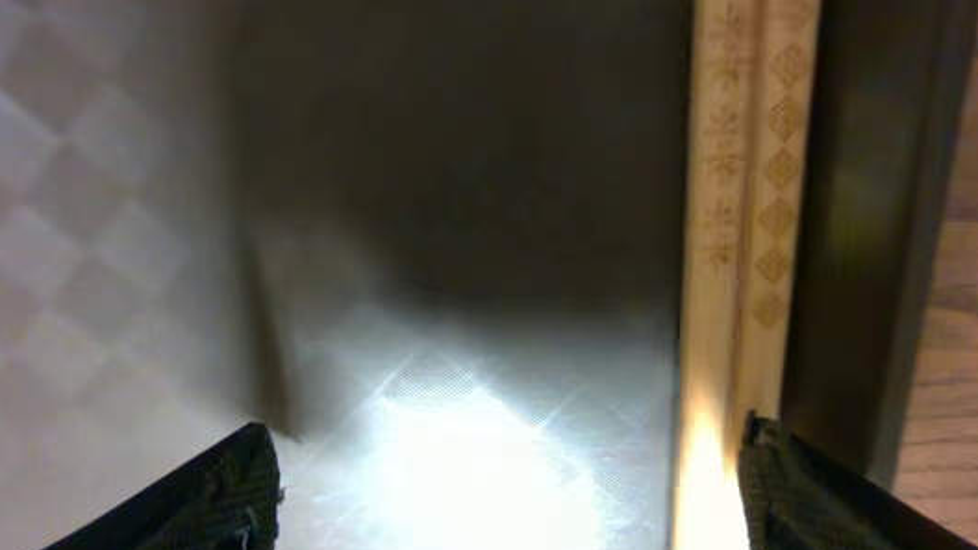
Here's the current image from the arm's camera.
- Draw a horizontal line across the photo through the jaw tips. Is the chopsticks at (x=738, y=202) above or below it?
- above
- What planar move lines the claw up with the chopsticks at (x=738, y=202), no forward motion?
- right by 0.035 m and up by 0.042 m
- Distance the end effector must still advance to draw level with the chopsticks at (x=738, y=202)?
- 0.011 m
